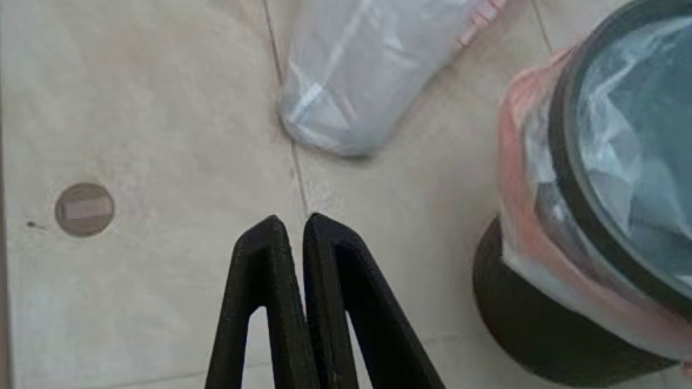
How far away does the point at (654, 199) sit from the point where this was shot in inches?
It's 25.9 in away.
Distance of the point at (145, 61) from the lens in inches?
I'd estimate 33.1 in.
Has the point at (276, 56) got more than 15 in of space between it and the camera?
yes
